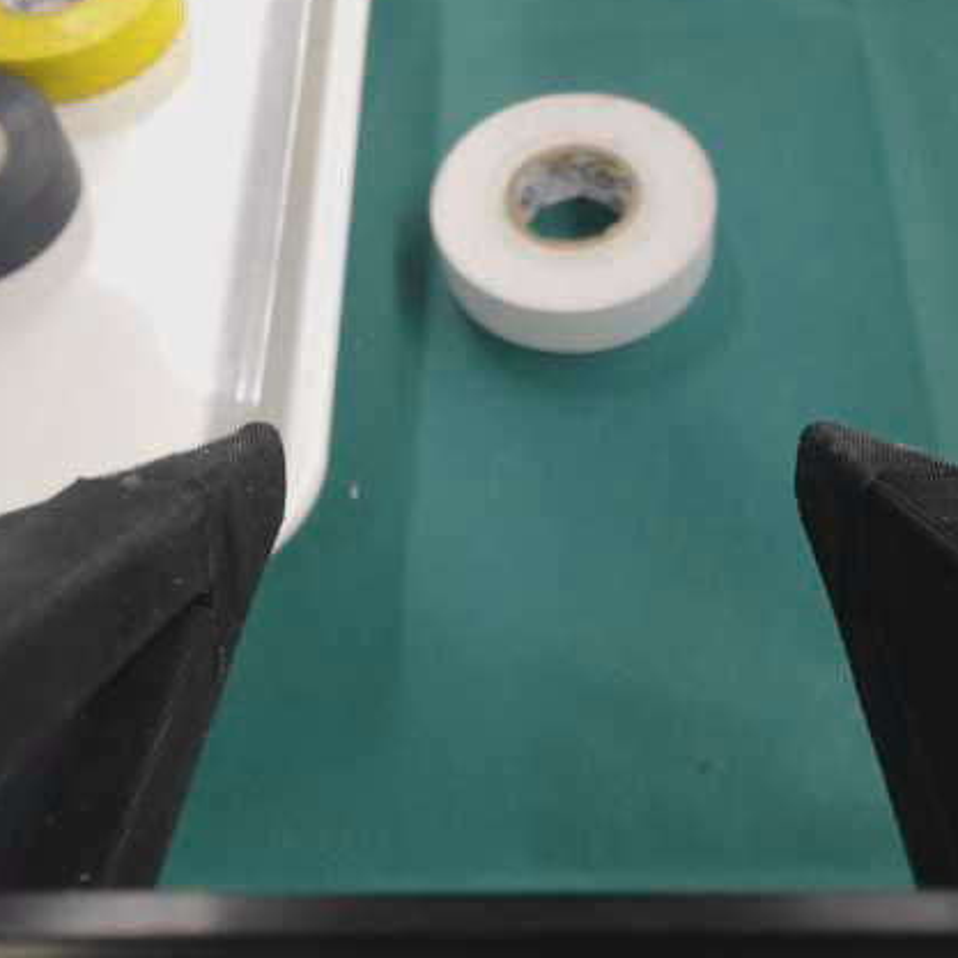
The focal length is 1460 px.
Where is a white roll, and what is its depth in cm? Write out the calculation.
Position in the image: (598, 292)
Edge pixels: (433, 223), (713, 223)
Apparent size = 713 - 433 = 280 px
True size ≈ 7.4 cm
Depth = focal length · true size / apparent size = 1460 · 7.4 / 280 = 38.6 cm
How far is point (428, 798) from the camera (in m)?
0.32
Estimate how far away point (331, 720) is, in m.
0.33
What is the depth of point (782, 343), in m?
0.38
